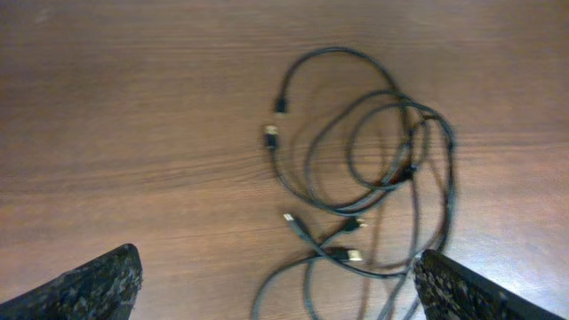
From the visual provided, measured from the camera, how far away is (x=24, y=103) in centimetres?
35.9

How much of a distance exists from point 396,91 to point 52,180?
0.46 metres

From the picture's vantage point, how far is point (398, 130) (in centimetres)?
39.7

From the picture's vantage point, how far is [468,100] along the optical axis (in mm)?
415

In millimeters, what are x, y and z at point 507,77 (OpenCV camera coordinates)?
(334, -124, 429)

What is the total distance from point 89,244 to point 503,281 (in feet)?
1.69

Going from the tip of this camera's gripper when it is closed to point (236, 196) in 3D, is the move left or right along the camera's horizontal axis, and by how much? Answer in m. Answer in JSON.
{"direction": "left", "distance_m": 0.060}

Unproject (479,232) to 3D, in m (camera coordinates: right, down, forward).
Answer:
(0.257, 0.095, 0.378)

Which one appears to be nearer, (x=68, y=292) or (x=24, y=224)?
(x=68, y=292)

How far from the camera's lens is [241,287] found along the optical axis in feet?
1.11

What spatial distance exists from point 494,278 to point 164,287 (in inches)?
16.18

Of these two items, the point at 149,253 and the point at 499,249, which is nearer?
the point at 149,253

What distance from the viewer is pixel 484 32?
441 mm

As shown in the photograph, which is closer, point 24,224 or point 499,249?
point 24,224

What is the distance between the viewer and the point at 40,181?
34.3 centimetres

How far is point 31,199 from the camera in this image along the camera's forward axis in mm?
338

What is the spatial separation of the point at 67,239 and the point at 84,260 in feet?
0.11

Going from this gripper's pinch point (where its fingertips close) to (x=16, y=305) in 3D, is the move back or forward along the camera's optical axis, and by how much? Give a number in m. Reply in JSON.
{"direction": "back", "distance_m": 0.038}

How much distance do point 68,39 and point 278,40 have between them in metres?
0.28

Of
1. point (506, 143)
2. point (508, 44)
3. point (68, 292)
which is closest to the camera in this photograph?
point (68, 292)

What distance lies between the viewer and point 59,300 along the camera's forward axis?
6.0 cm

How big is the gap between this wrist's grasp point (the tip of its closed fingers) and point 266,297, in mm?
277

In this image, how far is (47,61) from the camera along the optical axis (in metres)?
0.37

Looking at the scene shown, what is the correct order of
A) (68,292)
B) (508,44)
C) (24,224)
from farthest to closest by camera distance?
1. (508,44)
2. (24,224)
3. (68,292)

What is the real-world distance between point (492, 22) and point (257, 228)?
1.562ft

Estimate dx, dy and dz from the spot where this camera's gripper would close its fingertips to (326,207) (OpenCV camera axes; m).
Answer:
(0.053, 0.025, 0.268)

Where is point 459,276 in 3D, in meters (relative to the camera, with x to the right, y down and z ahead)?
(0.047, 0.031, 0.077)
